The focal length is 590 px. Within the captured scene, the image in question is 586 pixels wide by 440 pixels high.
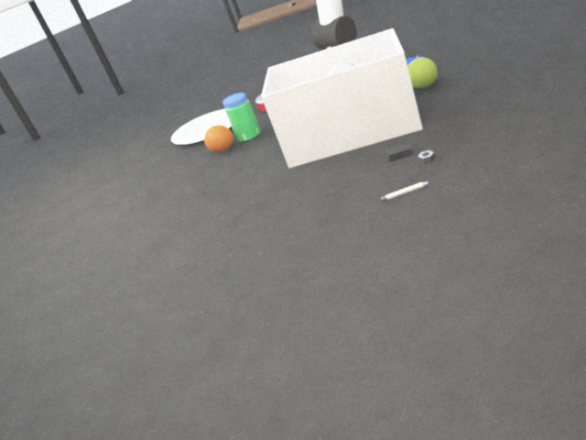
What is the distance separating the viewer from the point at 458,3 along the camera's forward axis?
6.505 feet

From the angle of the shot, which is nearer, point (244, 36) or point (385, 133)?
point (385, 133)

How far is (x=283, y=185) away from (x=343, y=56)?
360 millimetres

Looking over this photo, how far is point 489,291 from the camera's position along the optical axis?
767mm

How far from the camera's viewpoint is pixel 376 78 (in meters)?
1.195

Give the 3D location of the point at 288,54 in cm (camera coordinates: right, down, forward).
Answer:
(-1.4, -59.1, 213.1)

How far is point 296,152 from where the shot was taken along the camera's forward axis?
1286 millimetres

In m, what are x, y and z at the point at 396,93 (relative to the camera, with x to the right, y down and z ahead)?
(0.213, -0.259, 1.210)

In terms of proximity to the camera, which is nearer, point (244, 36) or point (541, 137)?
point (541, 137)

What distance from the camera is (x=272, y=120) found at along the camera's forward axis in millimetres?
1250

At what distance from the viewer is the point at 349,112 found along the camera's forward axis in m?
1.234

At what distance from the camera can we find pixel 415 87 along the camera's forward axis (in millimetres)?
1432

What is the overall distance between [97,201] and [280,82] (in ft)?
1.798

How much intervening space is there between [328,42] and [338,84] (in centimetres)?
44.9

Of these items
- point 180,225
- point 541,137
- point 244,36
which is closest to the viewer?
point 541,137

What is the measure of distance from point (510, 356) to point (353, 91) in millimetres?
698

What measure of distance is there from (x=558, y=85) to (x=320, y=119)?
501 millimetres

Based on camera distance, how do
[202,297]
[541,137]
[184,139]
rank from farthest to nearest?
[184,139]
[541,137]
[202,297]

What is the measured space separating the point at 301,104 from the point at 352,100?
0.106 m

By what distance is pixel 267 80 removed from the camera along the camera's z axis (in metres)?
1.319

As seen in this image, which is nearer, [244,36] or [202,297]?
[202,297]

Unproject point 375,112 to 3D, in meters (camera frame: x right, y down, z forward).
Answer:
(0.173, -0.225, 1.232)

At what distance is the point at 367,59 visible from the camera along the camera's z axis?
4.498ft
